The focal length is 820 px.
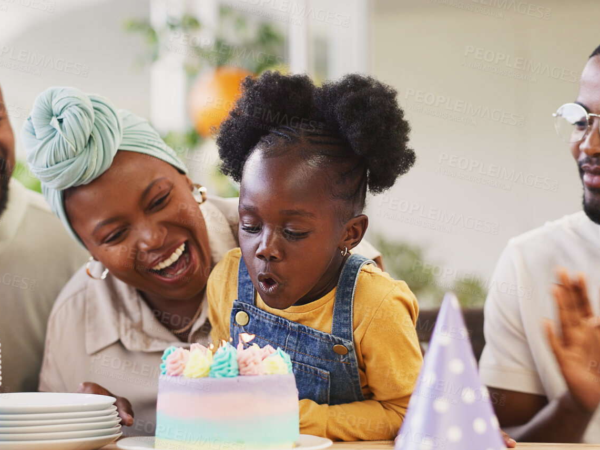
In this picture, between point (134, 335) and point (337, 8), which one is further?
point (337, 8)

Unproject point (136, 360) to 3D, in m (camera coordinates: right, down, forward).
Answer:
(-0.41, 0.35, 2.05)

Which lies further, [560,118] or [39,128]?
[560,118]

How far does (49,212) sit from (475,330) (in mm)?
1353

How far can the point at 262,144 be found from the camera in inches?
63.6

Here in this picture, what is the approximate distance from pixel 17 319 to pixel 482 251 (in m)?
3.54

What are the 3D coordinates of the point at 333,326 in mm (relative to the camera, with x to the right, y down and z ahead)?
(63, 193, 1557)

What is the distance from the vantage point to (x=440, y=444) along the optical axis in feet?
3.19

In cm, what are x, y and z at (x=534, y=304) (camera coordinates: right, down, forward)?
(66, 22, 237)

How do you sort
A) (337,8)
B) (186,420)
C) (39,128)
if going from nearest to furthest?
(186,420), (39,128), (337,8)

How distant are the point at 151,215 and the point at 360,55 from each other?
140 inches

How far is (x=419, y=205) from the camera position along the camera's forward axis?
17.4 feet

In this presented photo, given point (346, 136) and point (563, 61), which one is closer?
point (346, 136)

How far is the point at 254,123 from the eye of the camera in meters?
1.66

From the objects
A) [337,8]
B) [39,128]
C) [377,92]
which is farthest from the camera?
[337,8]

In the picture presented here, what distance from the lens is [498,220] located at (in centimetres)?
518

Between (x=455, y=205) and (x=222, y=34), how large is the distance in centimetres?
181

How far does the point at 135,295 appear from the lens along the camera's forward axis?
6.90ft

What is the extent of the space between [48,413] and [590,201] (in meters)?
1.56

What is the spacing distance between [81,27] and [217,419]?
443 cm

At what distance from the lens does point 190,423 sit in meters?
1.22

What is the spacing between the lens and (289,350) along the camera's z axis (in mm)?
1587

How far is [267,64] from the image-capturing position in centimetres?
467
